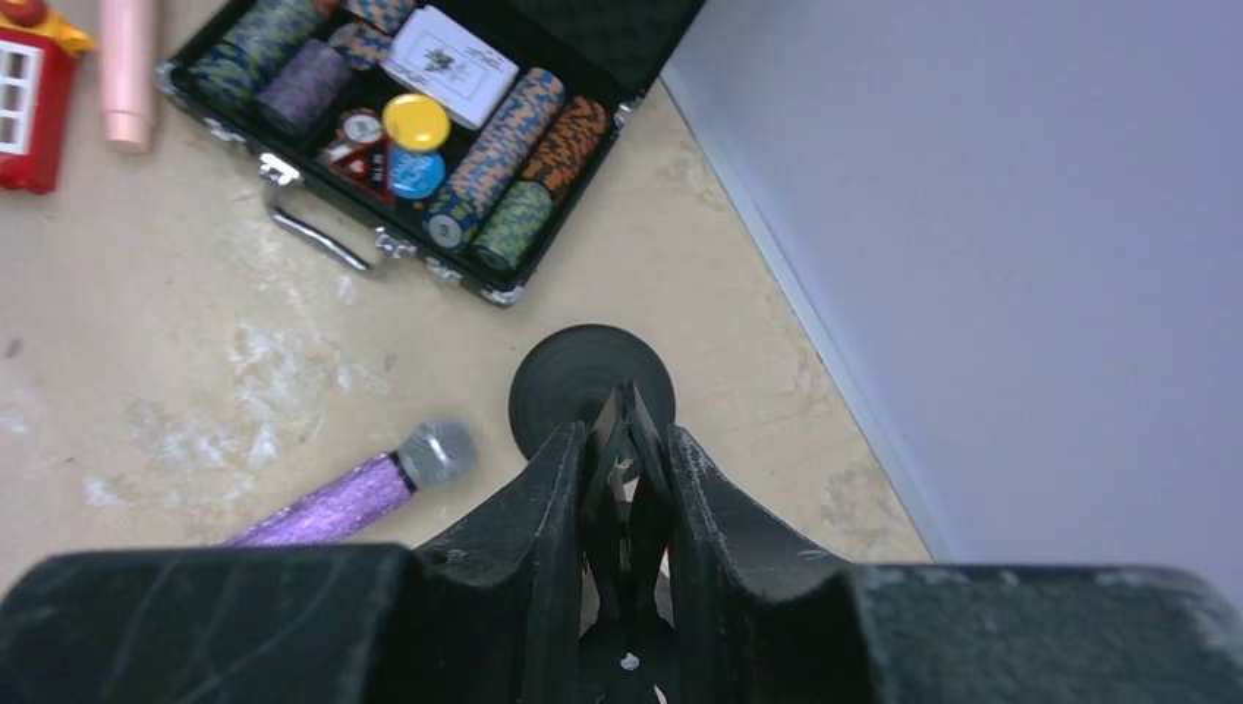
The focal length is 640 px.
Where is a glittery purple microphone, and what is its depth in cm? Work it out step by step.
Location: (351, 502)
Edges: (340, 477), (368, 524)
Span in pixels = √((368 − 340)² + (524 − 477)²) = 55 px
True span ≈ 3.8 cm
Depth = focal length × true span ÷ span in pixels = 640 × 3.8 ÷ 55 = 44.2 cm
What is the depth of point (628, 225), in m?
0.59
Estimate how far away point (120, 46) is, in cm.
44.7
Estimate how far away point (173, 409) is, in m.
0.45
